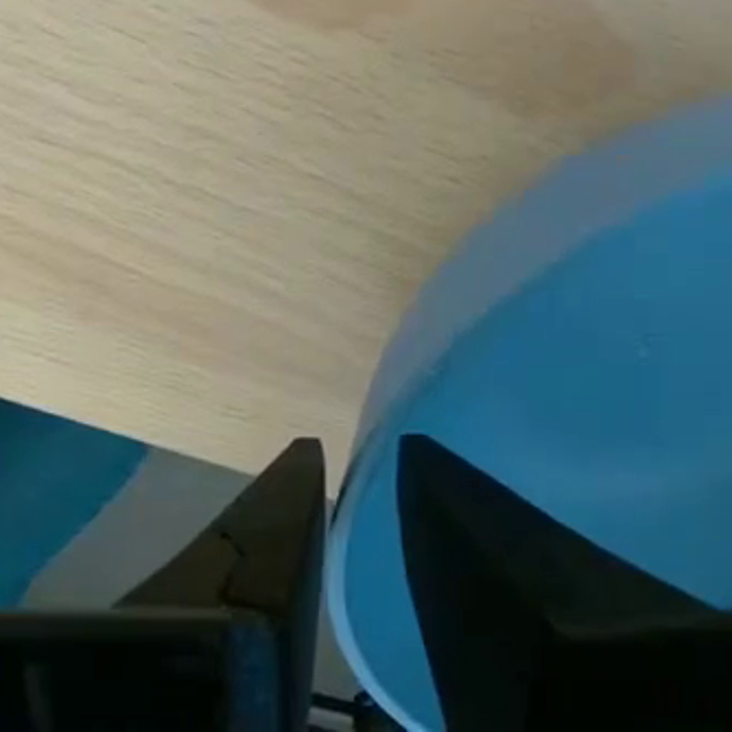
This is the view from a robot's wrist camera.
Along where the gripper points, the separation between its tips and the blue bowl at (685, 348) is 4cm.
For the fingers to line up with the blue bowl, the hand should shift 7cm to the right.
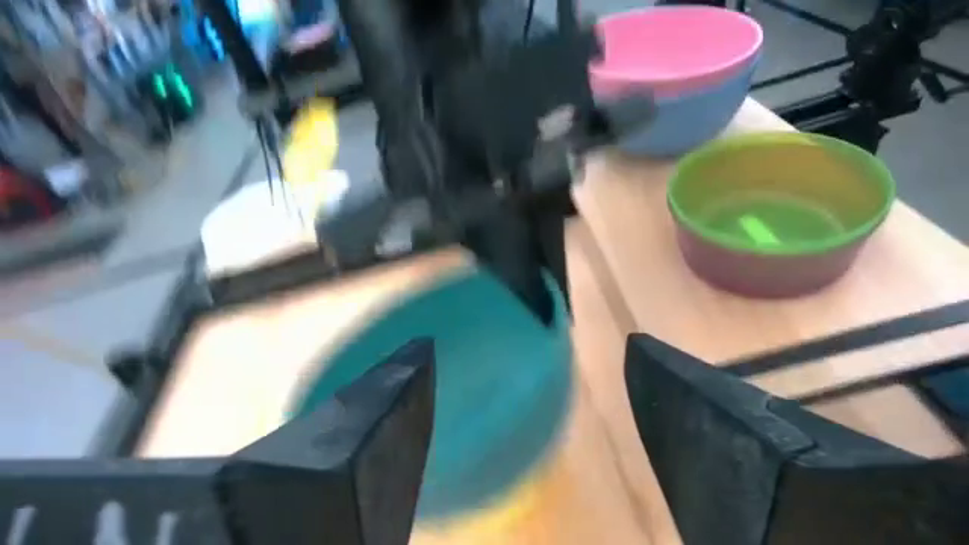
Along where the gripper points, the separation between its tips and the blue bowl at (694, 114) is 29cm.
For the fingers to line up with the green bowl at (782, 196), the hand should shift 19cm to the right.
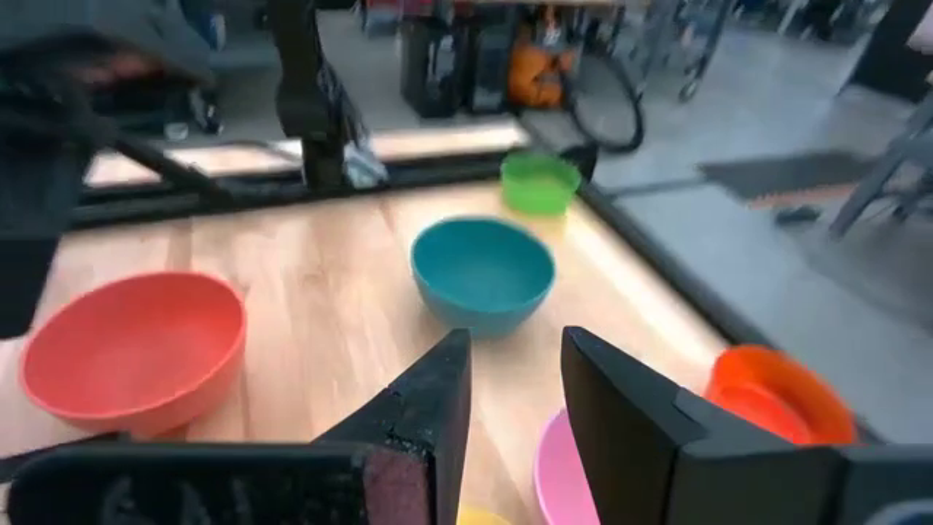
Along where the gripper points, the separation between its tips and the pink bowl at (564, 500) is 17cm.
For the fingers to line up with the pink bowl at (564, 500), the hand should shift 6cm to the right.
